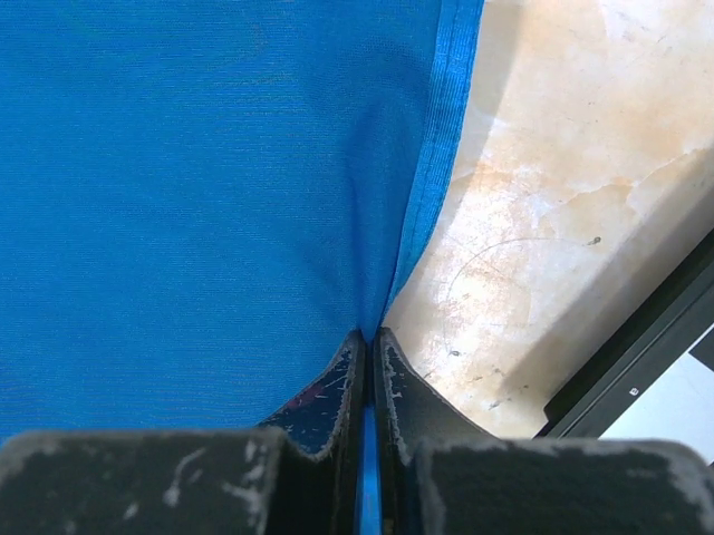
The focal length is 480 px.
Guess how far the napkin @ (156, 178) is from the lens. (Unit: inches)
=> 5.3
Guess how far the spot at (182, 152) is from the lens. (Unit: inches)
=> 5.2
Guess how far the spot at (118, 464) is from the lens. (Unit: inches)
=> 1.3
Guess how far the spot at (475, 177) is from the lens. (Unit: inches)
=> 5.3
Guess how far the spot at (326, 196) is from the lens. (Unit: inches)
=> 5.3
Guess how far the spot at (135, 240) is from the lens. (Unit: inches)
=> 5.6
